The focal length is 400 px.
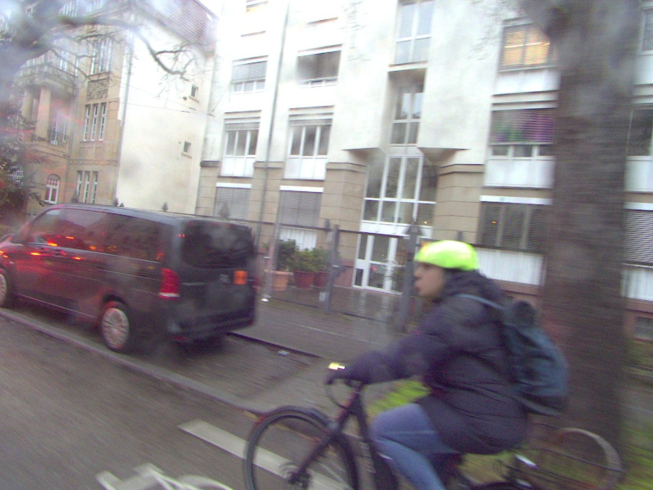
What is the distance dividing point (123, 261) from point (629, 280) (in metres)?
5.38

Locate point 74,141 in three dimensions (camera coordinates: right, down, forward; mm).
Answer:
(-16082, -6322, 25572)

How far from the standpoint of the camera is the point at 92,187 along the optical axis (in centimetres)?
2436

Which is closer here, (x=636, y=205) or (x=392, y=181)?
(x=636, y=205)

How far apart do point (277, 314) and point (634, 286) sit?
6.66 metres

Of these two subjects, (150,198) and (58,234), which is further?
(150,198)

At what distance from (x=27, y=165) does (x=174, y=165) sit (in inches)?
333

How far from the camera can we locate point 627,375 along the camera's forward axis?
127 inches

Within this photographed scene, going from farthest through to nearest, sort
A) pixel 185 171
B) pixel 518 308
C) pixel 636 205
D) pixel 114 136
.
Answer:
pixel 185 171, pixel 114 136, pixel 636 205, pixel 518 308

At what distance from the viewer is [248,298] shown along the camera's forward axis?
5.88m

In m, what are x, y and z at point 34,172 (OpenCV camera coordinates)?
(-17.53, -4.16, 23.97)

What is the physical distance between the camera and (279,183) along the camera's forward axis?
17546 millimetres

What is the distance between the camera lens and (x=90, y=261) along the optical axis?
18.1 feet

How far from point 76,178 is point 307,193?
17190mm

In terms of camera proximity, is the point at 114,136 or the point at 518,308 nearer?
the point at 518,308

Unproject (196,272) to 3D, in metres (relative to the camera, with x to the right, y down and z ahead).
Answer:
(-1.63, 0.33, 4.99)

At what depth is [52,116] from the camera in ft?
89.3

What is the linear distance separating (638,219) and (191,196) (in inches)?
1111

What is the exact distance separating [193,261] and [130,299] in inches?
36.2

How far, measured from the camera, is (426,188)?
62.6 ft

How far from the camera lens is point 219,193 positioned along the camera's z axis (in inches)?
759

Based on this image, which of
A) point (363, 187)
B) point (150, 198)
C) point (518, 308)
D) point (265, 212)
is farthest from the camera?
point (150, 198)

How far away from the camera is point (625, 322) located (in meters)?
3.20
